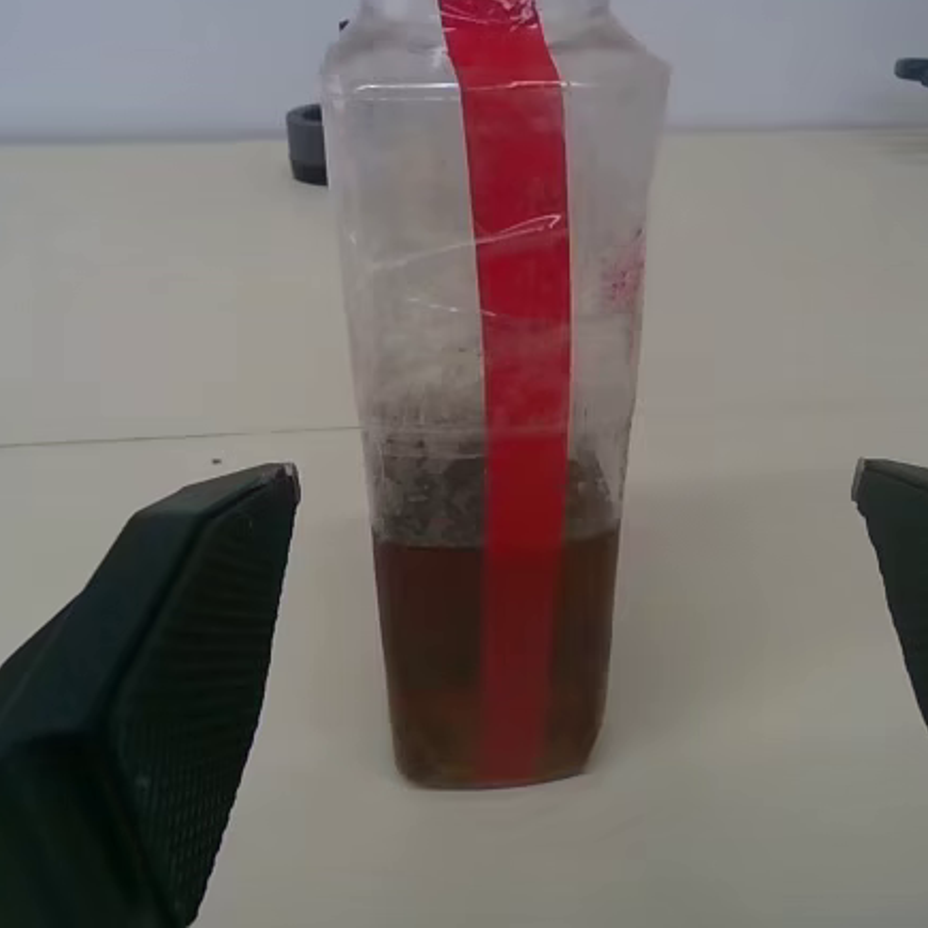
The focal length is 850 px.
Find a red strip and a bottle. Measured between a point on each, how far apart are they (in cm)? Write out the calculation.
Red strip: pixel (493, 30), depth ≈ 10.7 cm
Bottle: pixel (493, 105), depth ≈ 10.8 cm
Offset in the image plane ≈ 0.9 cm
Depth offset = 10.8 - 10.7 = 0.1 cm
Total distance = sqrt(offset in the image plane^2 + depth offset^2) = sqrt(0.9^2 + 0.1^2) = 0.9 cm
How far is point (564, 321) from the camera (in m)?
0.123
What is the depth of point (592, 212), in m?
0.116
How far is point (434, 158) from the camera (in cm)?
11.1
